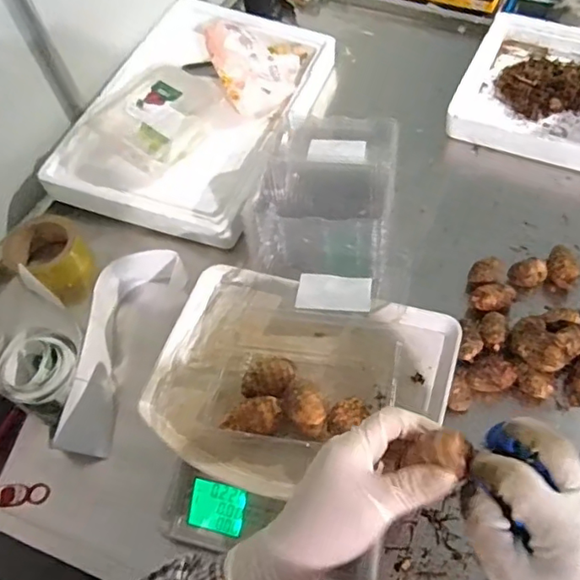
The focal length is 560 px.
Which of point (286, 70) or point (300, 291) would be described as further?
point (286, 70)

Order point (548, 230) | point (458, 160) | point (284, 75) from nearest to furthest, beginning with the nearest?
point (548, 230), point (458, 160), point (284, 75)

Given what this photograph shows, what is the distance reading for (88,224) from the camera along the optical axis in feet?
2.92

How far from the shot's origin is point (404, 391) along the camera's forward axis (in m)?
0.56

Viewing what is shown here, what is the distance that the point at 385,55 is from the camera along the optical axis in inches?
45.98

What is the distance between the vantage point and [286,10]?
1.19 metres

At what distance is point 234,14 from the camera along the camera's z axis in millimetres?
1076

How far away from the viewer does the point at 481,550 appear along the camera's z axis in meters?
0.29

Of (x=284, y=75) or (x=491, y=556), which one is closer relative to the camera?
(x=491, y=556)

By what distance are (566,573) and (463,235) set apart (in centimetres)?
63.7

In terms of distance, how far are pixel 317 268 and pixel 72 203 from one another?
40.8cm

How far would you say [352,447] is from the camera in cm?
33.8

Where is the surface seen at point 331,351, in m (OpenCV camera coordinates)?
(0.047, 0.067, 0.588)

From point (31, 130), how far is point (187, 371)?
19.76 inches

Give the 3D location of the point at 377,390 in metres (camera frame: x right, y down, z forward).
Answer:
(0.092, 0.104, 0.558)

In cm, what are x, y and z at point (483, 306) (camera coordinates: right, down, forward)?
(25.8, 2.3, 71.2)

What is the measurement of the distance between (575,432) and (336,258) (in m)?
0.36

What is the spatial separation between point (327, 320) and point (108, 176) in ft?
1.62

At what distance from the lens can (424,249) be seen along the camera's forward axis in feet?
2.77

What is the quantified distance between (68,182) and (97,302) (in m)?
0.22

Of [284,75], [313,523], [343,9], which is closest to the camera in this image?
[313,523]

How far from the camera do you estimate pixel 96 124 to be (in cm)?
91.6

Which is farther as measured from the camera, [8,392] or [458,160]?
[458,160]
